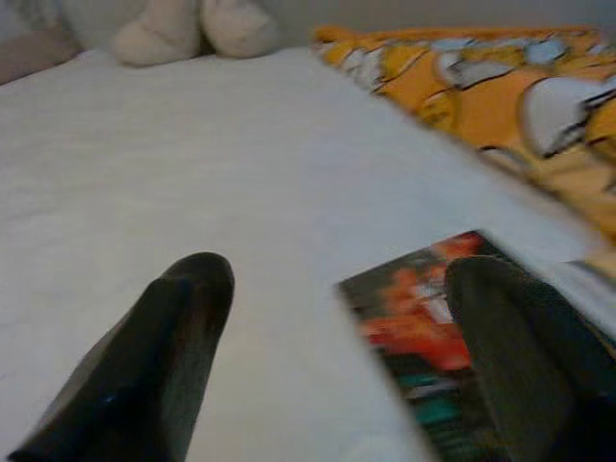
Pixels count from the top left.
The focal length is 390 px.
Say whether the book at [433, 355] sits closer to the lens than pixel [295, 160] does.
yep

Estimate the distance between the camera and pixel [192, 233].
0.417 m

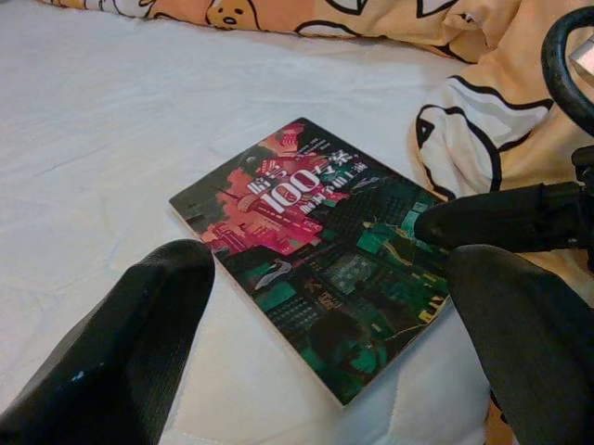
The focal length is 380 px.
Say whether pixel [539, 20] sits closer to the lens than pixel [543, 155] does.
nope

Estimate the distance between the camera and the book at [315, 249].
0.252 m

